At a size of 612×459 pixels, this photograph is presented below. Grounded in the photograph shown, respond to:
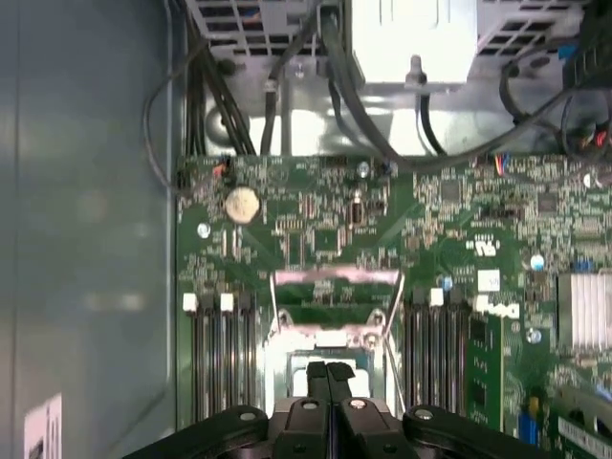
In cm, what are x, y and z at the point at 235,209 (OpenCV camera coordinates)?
(-3.9, -1.4, 21.9)

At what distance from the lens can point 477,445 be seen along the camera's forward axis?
3.65 inches

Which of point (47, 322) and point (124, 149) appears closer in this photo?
point (47, 322)

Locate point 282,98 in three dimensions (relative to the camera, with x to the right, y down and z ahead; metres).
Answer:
(-0.013, -0.086, 0.241)

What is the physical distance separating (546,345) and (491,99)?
0.155 m

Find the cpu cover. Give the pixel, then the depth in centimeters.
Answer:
(335, 275), 22.4 centimeters

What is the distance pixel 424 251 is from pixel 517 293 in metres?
0.061

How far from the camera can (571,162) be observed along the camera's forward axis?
22.4 centimetres

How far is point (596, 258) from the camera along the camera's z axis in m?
0.223

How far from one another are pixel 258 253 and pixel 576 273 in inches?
7.32

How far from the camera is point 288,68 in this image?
23.8 cm

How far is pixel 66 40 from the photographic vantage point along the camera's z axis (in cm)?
12.8

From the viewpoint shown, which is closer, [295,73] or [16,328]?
[16,328]

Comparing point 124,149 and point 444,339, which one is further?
point 444,339

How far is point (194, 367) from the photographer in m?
0.220

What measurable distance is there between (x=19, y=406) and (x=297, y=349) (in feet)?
0.448

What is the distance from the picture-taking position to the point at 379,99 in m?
0.240

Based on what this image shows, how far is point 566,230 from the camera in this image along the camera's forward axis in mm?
224
